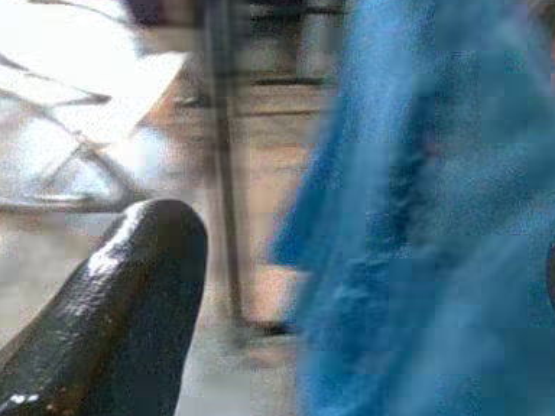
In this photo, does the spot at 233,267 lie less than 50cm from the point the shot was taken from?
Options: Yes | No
No
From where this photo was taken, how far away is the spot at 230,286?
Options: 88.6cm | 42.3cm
88.6cm
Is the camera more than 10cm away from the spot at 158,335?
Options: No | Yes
No
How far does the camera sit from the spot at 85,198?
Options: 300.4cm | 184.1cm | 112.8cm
112.8cm
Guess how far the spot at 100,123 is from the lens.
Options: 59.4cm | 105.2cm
105.2cm
